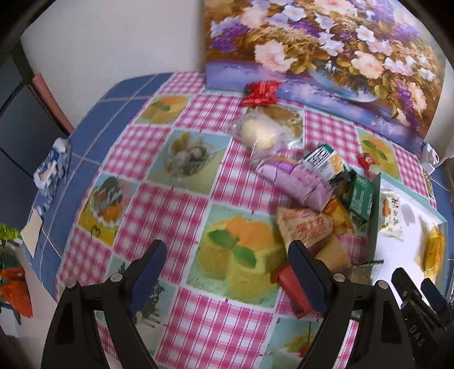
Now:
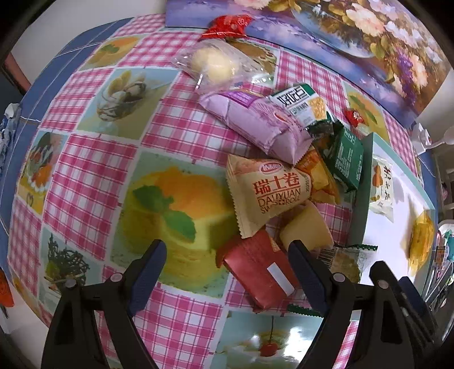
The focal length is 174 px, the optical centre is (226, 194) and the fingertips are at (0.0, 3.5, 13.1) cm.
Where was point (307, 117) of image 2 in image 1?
[328, 173]
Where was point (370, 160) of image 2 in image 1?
[378, 197]
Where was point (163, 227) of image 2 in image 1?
[232, 258]
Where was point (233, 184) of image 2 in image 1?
[282, 227]
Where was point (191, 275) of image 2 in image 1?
[251, 291]
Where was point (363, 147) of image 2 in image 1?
[373, 187]
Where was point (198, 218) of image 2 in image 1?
[257, 251]
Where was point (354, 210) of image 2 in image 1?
[369, 237]
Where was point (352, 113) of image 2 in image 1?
[364, 158]
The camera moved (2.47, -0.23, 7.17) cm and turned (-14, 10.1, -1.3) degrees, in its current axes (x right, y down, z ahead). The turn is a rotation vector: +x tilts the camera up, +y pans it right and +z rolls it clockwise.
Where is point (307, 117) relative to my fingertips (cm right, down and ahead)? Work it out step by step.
Same point in image 1: (328, 173)
Lens distortion: too large to triangulate
Depth ≈ 15.5 cm
Right of the camera ≈ 8.4 cm
Down from the camera ≈ -8.0 cm
From the fingertips = (right, down, depth) − fingertips = (8.4, -8.0, 15.5) − (0.0, 3.5, 13.1) = (8.4, -11.5, 2.4) cm
Would closing now pinch that exact spot? no
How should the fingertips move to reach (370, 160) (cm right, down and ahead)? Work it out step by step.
Same point in image 1: (378, 197)
Lens distortion: too large to triangulate
Depth ≈ 15.2 cm
Right of the camera ≈ 17.2 cm
Down from the camera ≈ -4.1 cm
From the fingertips = (right, down, depth) − fingertips = (17.2, -4.1, 15.2) − (0.0, 3.5, 13.1) = (17.2, -7.6, 2.1) cm
Would closing now pinch that exact spot? no
